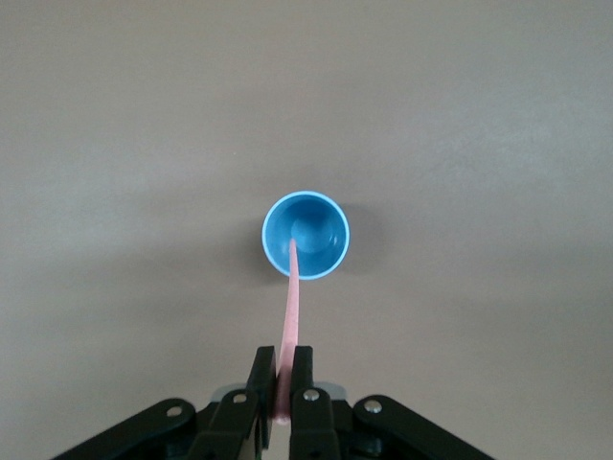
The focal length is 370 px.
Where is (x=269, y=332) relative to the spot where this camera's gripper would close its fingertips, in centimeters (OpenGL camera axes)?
(-3.5, -5.8, -27.2)

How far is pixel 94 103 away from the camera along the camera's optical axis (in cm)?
43.9

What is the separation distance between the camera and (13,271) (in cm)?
45.5

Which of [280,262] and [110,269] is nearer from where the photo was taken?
[280,262]

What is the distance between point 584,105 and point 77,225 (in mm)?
601

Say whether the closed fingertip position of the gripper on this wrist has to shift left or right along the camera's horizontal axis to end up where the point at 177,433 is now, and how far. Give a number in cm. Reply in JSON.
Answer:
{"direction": "left", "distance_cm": 2.6}

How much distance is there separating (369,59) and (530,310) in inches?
13.22

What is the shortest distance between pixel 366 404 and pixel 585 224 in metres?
0.420

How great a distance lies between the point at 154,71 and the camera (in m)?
0.433

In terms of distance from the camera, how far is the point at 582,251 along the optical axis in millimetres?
409

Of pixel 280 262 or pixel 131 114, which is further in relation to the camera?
pixel 131 114

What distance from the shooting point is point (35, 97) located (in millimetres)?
444

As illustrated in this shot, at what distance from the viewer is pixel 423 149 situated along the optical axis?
0.416m

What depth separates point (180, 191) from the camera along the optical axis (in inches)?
17.18

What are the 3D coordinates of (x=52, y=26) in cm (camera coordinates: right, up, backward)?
(-30.7, 24.5, -43.9)

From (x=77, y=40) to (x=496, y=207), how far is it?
527 millimetres

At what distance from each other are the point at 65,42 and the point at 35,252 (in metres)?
0.256

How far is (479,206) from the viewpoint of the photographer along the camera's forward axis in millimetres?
415

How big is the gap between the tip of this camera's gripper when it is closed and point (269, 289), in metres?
0.272

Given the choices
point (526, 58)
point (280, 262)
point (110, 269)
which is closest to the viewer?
point (280, 262)

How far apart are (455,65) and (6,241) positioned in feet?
1.885

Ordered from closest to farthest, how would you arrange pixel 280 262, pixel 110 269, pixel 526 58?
pixel 280 262 → pixel 526 58 → pixel 110 269

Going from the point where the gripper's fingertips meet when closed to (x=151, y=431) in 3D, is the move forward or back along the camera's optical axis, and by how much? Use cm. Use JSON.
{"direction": "back", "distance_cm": 6.4}

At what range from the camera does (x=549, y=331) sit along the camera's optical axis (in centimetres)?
41.4

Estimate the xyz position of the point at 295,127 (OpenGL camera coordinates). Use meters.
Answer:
(-0.015, 0.119, -0.425)

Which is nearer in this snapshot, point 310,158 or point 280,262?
point 280,262

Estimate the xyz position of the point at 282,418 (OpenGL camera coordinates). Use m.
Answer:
(-0.010, -0.066, -0.131)
